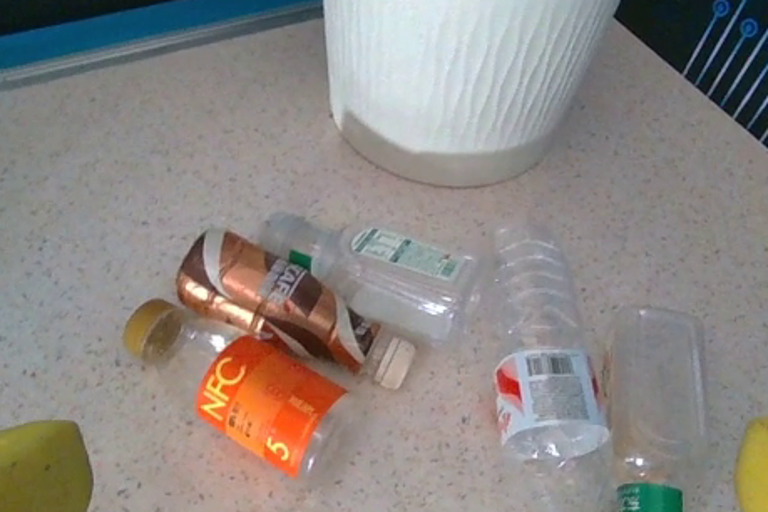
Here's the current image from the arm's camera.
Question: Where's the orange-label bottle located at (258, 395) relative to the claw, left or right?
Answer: left

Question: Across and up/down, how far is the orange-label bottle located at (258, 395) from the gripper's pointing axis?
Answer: Left 8.4 centimeters, then down 18.9 centimeters.

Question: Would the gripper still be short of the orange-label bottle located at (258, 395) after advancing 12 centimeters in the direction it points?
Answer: Yes.

